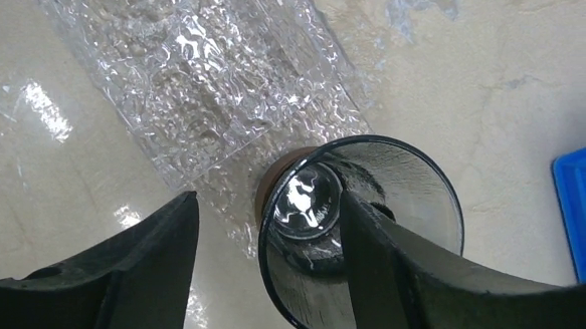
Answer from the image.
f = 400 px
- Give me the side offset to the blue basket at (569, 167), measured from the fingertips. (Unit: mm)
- 211 millimeters to the right, more or less.
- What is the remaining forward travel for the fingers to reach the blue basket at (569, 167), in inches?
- Approx. 3.4 inches.
